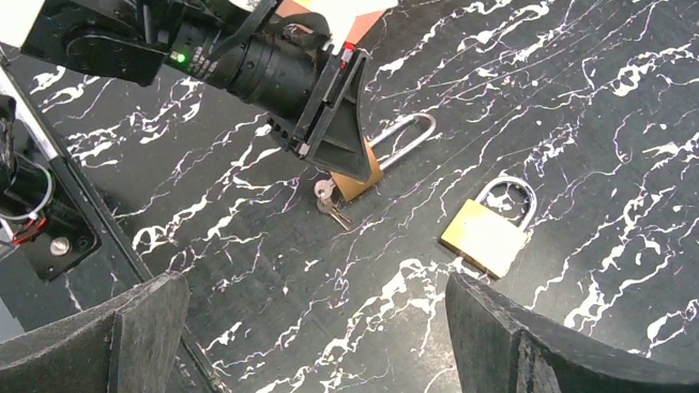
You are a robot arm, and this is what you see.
- If the photo were mistakenly rotated 180 degrees and then flipped top-to-bottom, which side of centre would the padlock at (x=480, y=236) be on, right or left?
- Left.
- Is a right pan the correct fix for the padlock being off-centre?
- Yes.
